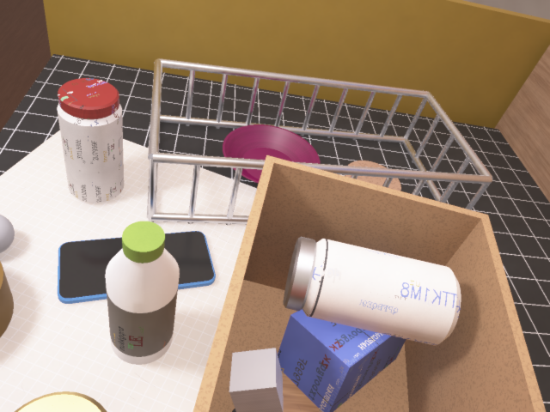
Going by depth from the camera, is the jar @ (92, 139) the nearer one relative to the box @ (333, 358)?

no

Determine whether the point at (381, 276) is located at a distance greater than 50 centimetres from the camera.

no

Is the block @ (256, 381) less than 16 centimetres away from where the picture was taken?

no

